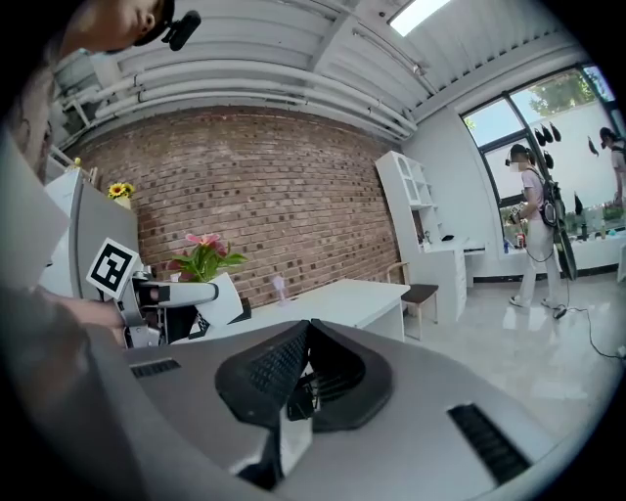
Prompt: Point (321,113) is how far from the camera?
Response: 1.38m.

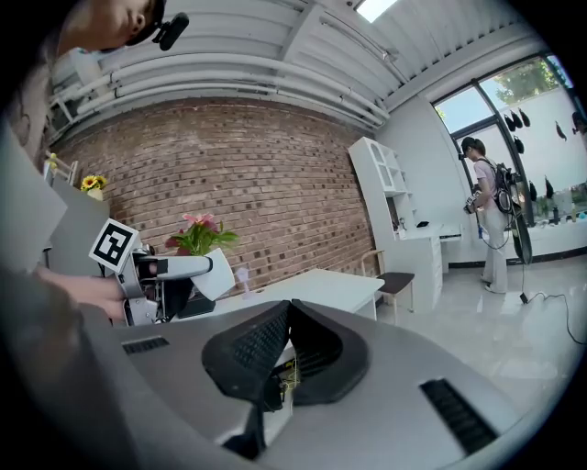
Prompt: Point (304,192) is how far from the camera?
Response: 1.19m.

